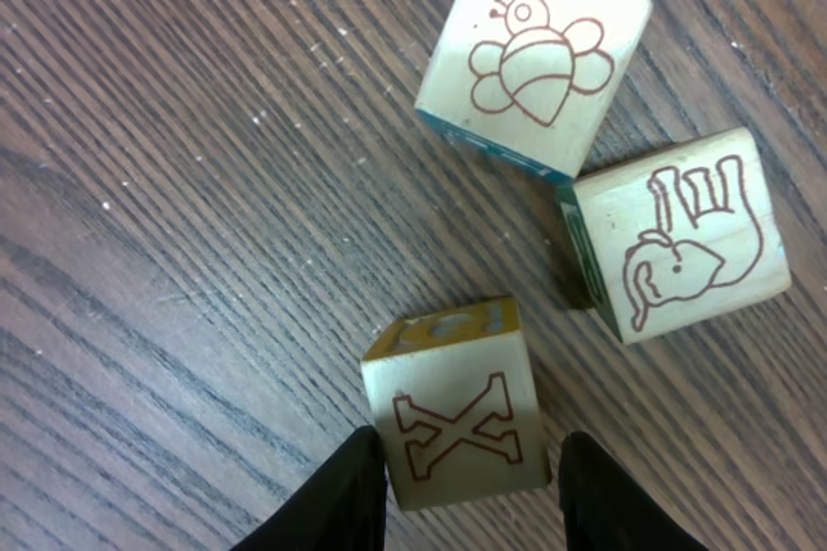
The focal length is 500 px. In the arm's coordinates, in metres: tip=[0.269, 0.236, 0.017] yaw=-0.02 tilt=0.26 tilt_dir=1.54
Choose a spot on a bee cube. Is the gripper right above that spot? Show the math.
Bee cube: pixel (532, 55)
Where the gripper would land: (484, 455)
Offset right in the picture ≈ 0.007 m
Offset up in the picture ≈ 0.071 m
Picture right, in the arm's axes = (cos(yaw), sin(yaw)) = (cos(-0.02), sin(-0.02)) = (1.000, -0.020)
Picture up, in the arm's axes = (-sin(yaw), cos(yaw)) = (0.020, 1.000)
Move = offset right × picture right + offset up × picture up = 0.007 × (1.000, -0.020) + 0.071 × (0.020, 1.000) = (0.008, 0.071) m
New position = tip + move = (0.269, 0.236) + (0.008, 0.071) = (0.277, 0.307) m
Distance to move = √(0.008² + 0.071²) = 0.071 m
Lined up (within 0.02 m)? 0.071 ≥ 0.02, so no
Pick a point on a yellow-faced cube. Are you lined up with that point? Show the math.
Yellow-faced cube: pixel (444, 366)
Where the gripper would land: (484, 455)
Offset right in the picture ≈ -0.007 m
Offset up in the picture ≈ 0.019 m
Picture right, in the arm's axes = (cos(yaw), sin(yaw)) = (cos(-0.02), sin(-0.02)) = (1.000, -0.020)
Picture up, in the arm's axes = (-sin(yaw), cos(yaw)) = (0.020, 1.000)
Move = offset right × picture right + offset up × picture up = -0.007 × (1.000, -0.020) + 0.019 × (0.020, 1.000) = (-0.007, 0.019) m
New position = tip + move = (0.269, 0.236) + (-0.007, 0.019) = (0.262, 0.255) m
Distance to move = √((-0.007)² + 0.019²) = 0.02025 m
Lined up (within 0.02 m)? 0.02025 ≥ 0.02, so no
